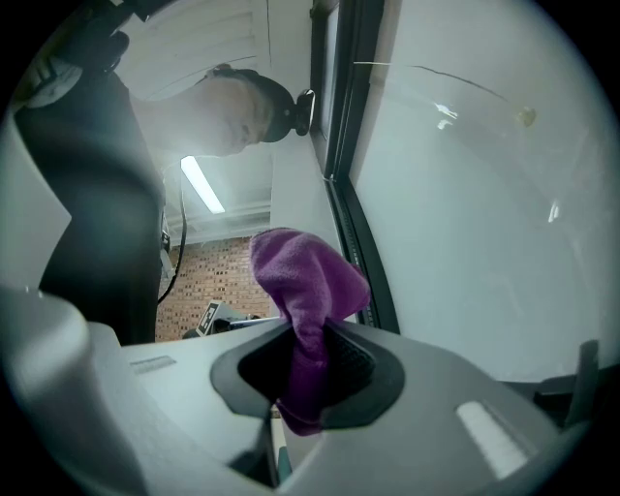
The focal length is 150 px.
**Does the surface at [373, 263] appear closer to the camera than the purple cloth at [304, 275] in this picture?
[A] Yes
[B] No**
[B]

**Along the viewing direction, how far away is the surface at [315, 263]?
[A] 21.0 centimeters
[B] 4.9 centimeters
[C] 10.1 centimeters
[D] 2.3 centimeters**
[C]

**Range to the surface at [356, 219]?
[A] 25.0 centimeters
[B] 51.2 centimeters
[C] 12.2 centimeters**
[B]

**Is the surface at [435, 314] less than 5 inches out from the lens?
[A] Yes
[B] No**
[B]

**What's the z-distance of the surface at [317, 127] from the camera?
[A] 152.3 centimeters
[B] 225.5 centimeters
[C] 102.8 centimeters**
[C]

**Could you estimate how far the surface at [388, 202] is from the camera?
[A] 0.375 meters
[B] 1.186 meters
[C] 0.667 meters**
[A]

